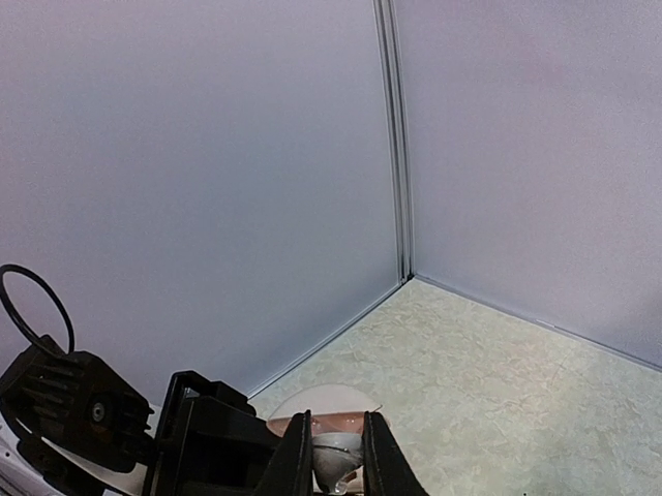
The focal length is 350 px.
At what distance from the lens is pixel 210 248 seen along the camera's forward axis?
53.2 centimetres

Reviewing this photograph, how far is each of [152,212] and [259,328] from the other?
0.297 m

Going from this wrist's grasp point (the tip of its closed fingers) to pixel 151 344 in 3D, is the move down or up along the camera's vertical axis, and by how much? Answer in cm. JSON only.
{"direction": "down", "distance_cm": 10.2}

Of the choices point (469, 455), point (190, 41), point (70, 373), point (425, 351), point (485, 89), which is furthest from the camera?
point (425, 351)

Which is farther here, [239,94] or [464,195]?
[464,195]

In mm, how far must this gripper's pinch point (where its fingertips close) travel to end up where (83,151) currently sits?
454

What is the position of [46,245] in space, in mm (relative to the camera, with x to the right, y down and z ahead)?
(-373, -2, 355)

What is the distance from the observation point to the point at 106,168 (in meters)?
0.391

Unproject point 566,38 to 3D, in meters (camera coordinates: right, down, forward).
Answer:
(0.379, -0.337, 0.416)

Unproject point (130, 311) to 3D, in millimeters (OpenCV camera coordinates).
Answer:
(-300, 97, 461)

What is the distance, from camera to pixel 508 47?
49.8 centimetres

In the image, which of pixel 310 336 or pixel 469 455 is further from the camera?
pixel 310 336

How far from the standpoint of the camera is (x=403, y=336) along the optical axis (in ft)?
2.312

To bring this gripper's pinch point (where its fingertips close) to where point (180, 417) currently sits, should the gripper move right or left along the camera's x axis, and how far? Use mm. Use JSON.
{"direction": "left", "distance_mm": 76}

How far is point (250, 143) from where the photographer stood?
1.741ft

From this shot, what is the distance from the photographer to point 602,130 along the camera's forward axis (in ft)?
1.441

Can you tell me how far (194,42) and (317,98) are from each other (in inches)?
9.58

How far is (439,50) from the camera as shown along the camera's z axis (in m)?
0.601

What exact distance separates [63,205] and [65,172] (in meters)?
0.043

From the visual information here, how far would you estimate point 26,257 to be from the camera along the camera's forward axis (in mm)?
338

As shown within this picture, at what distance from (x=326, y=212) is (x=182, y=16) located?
0.437 metres

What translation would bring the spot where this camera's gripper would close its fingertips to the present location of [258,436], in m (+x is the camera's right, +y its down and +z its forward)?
(-0.035, 0.033, 0.048)

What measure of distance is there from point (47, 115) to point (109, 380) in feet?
1.319

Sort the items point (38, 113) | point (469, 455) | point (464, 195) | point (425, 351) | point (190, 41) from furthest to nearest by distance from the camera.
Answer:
point (464, 195) → point (425, 351) → point (469, 455) → point (190, 41) → point (38, 113)

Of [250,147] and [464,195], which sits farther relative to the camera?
[464,195]

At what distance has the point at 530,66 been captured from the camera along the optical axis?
1.599ft

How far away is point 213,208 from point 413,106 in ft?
1.539
